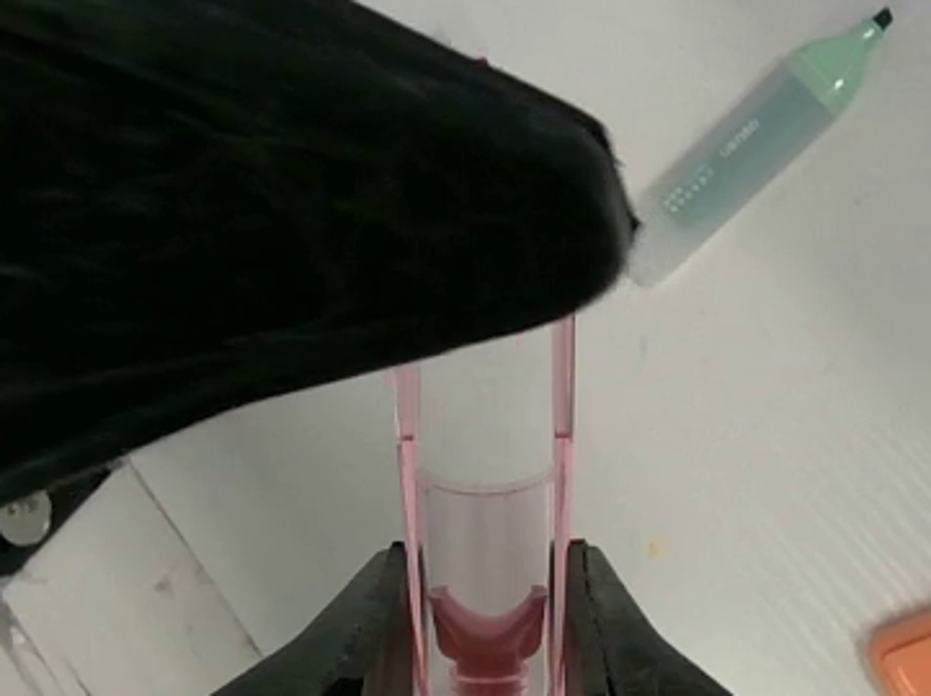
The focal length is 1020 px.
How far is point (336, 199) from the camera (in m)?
0.060
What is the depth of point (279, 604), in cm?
37.5
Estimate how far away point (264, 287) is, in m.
0.065
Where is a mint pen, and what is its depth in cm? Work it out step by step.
Pixel: (756, 130)
Opposite edges: (728, 111), (783, 169)
Span in the image = sqrt((783 - 728)**2 + (169 - 111)**2) = 80 px
Physical span ~ 2.5 cm
Distance from the camera = focal length * physical span / span in the image = 1020 * 2.5 / 80 = 31.9 cm
